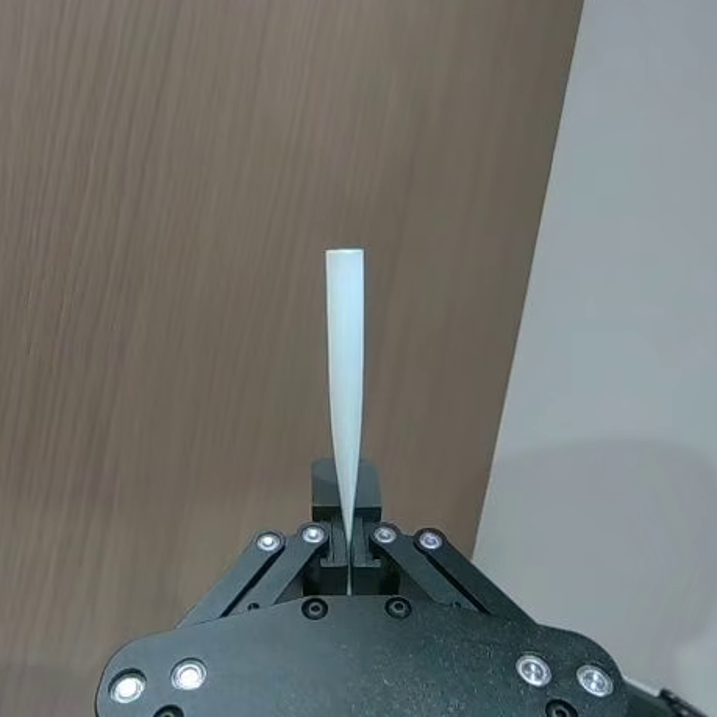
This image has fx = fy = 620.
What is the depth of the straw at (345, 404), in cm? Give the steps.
Actual size ≈ 7.2 cm
Edge pixels: (345, 249), (345, 531)
Apparent size = 531 − 249 = 282 px
Distance = focal length × actual size / apparent size = 620 × 7.2 / 282 = 15.8 cm
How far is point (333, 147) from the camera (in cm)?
41.1
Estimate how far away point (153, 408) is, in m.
0.334
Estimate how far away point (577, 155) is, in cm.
68.6
